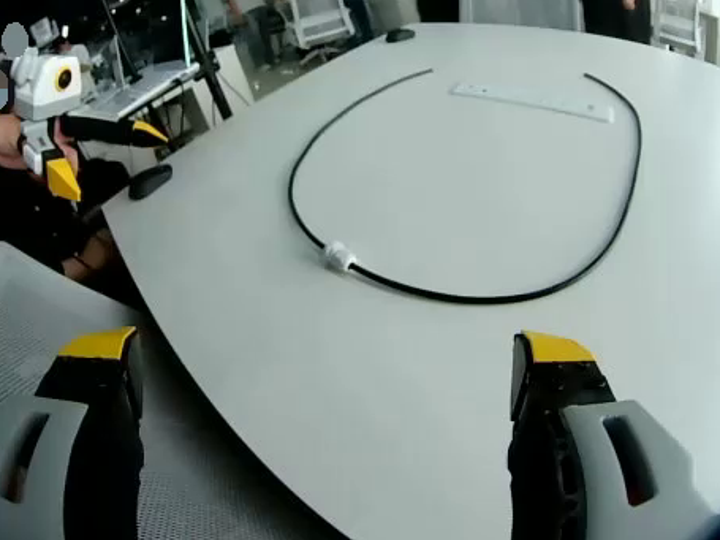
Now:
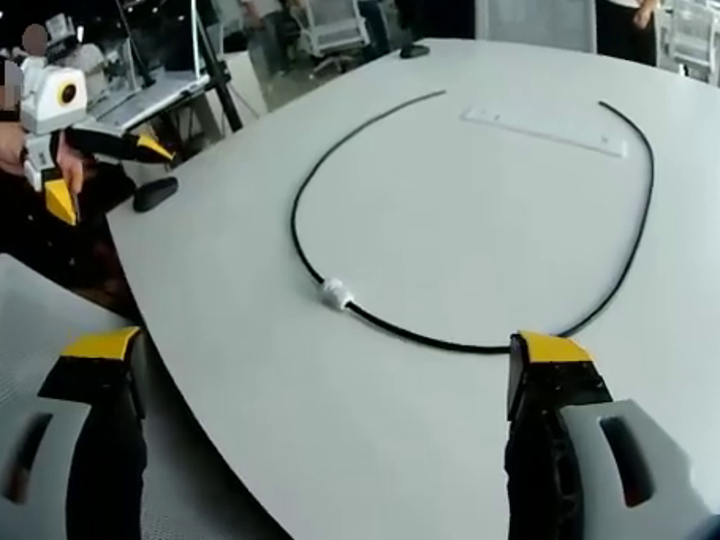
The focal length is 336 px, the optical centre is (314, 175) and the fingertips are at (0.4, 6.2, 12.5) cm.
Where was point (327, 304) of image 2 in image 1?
[329, 267]
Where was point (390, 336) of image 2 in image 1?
[393, 294]
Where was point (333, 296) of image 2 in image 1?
[335, 260]
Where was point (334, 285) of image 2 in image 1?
[336, 249]
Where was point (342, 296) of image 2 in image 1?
[345, 259]
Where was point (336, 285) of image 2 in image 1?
[338, 249]
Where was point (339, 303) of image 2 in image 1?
[342, 265]
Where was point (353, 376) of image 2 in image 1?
[360, 334]
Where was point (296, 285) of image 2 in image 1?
[297, 252]
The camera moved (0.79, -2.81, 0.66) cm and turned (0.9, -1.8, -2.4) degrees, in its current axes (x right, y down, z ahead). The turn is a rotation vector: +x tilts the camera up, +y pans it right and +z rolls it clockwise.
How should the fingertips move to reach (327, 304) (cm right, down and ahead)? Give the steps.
In image 1: (329, 267)
Lens distortion: too large to triangulate
Estimated depth ≈ 30.5 cm
Right of the camera ≈ 1.2 cm
Down from the camera ≈ 12.3 cm
From the fingertips = (right, down, depth) − fingertips = (1.2, 12.3, 30.5) − (0.4, 6.2, 12.5) = (0.8, 6.1, 18.0) cm
If I closed now, would that point be between the fingertips? no
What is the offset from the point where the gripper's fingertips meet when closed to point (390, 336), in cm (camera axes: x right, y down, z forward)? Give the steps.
In image 1: (393, 294)
Lens distortion: too large to triangulate
Estimated depth ≈ 25.7 cm
Right of the camera ≈ 6.4 cm
Down from the camera ≈ 13.7 cm
From the fingertips = (right, down, depth) − fingertips = (6.4, 13.7, 25.7) − (0.4, 6.2, 12.5) = (6.0, 7.5, 13.2) cm
If I closed now, would that point be between the fingertips? no
